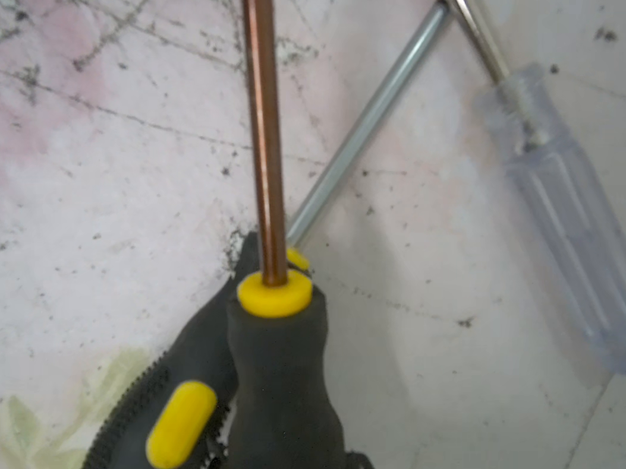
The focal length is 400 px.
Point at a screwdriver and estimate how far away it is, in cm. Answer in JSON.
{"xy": [613, 304], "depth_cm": 11.0}
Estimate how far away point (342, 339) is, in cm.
11.2
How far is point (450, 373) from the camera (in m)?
0.113
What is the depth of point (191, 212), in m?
0.106
